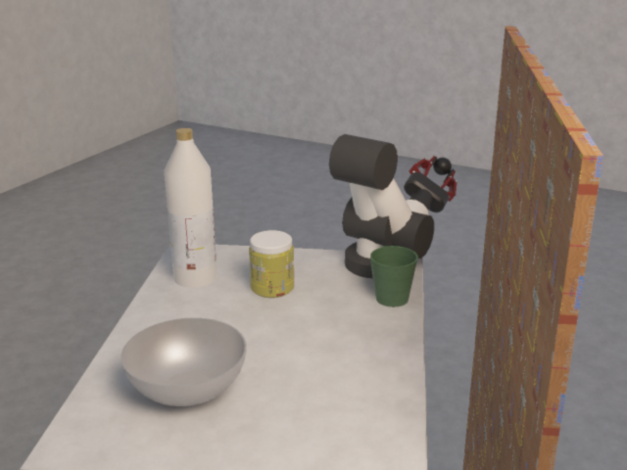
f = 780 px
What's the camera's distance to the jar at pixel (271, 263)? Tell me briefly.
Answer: 1.47 m from the camera.
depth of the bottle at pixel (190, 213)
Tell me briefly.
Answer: The bottle at pixel (190, 213) sits about 1.48 m away.
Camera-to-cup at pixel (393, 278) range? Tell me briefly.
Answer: Maybe 1.43 m.
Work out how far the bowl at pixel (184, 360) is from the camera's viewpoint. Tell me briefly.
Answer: 1.29 m, roughly.
